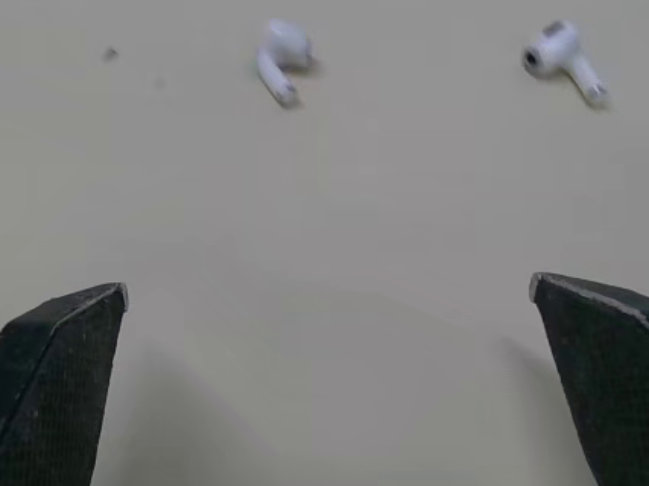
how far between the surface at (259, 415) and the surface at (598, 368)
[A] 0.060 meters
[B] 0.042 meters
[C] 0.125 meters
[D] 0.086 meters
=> [A]
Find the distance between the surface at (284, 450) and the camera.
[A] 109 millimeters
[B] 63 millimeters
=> [A]
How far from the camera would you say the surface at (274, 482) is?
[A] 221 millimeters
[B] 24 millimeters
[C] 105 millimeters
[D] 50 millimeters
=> [C]
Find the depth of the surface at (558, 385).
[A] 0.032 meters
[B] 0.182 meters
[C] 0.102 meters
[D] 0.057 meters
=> [C]
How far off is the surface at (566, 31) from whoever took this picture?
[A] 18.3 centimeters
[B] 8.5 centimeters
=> [A]
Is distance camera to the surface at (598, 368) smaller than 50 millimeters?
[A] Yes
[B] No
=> [B]
